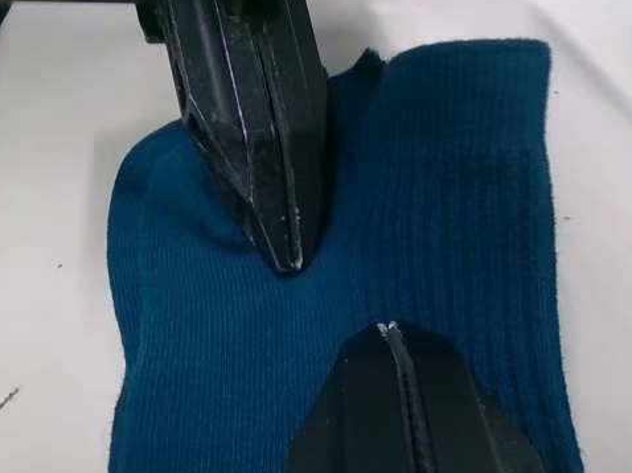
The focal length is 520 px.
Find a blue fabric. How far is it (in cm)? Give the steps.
Location: (436, 242)
Edge pixels: (115, 309), (554, 273)
Size in pixels = sqrt((554 - 115)**2 + (309 - 273)**2) = 440 px
True size ~ 9.2 cm
Depth = focal length * true size / size in pixels = 520 * 9.2 / 440 = 10.9 cm
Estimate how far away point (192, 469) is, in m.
0.09
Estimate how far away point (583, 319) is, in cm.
11.7
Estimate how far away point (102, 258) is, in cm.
13.8
